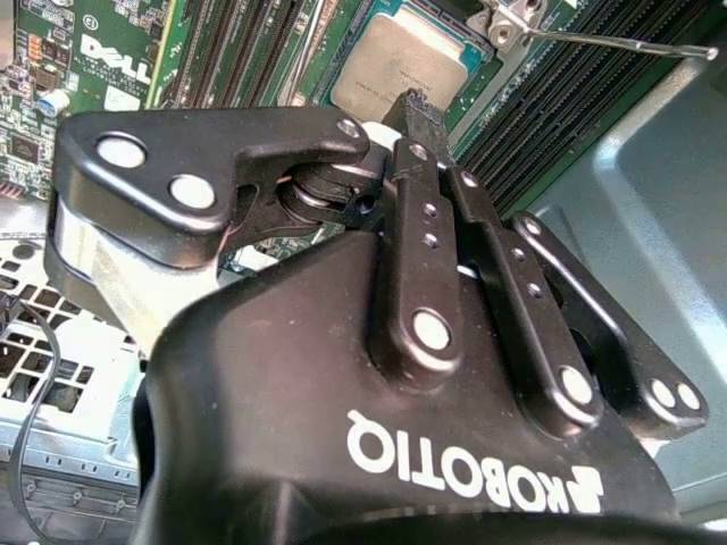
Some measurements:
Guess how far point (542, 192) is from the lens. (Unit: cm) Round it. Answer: 22 cm
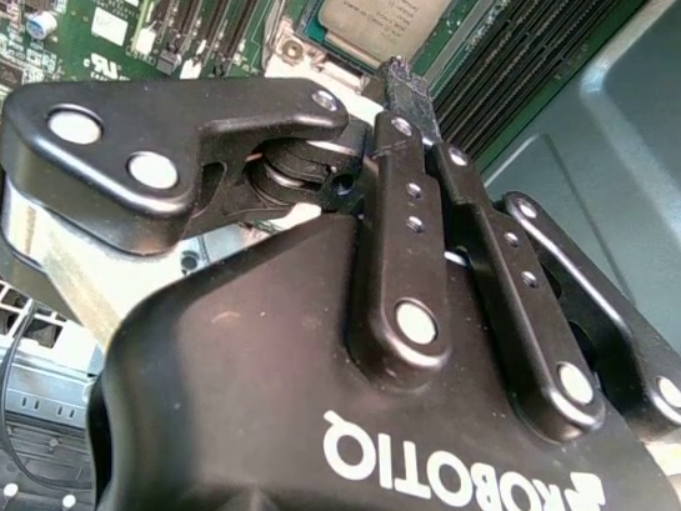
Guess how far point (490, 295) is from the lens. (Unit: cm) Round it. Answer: 8 cm
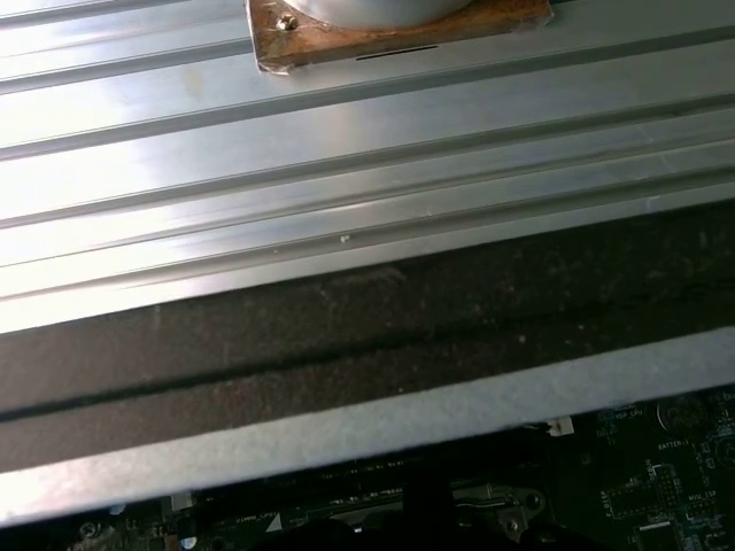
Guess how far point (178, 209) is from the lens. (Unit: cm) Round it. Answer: 23 cm
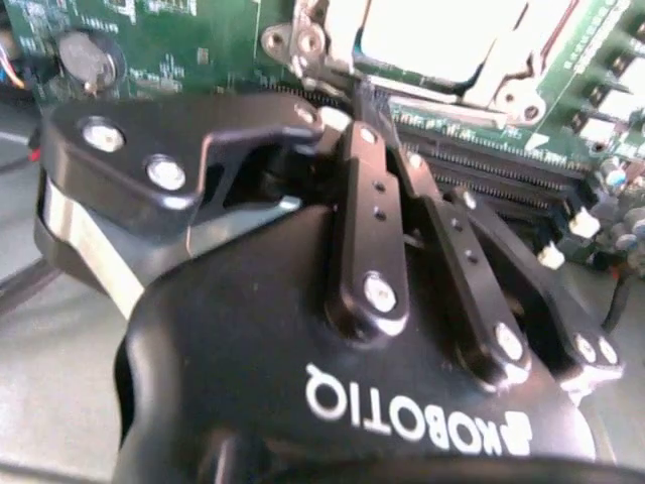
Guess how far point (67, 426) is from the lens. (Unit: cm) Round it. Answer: 10 cm
